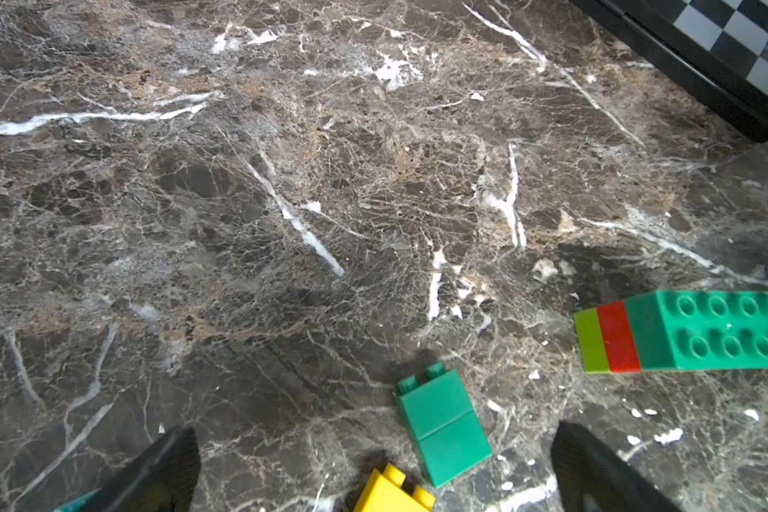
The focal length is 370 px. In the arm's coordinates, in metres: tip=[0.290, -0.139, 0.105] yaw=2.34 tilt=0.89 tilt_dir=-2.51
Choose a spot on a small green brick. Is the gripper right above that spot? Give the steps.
Small green brick: pixel (694, 331)
Going straight down, the gripper lands at: (339, 421)
Gap right in the image ≈ 0.147 m
Gap up in the image ≈ 0.033 m
Image right, in the arm's axes = (cos(yaw), sin(yaw)) = (cos(2.34), sin(2.34)) = (-0.696, 0.718)
Image up, in the arm's axes = (-sin(yaw), cos(yaw)) = (-0.718, -0.696)
Move = gap right × image right + gap up × image up = 0.147 × (-0.696, 0.718) + 0.033 × (-0.718, -0.696) = (-0.126, 0.083) m
Goal = tip + move = (0.290, -0.139) + (-0.126, 0.083) = (0.164, -0.056) m
Distance to move = √((-0.126)² + 0.083²) = 0.151 m
Lined up (within 0.02 m)? 0.151 ≥ 0.02, so no
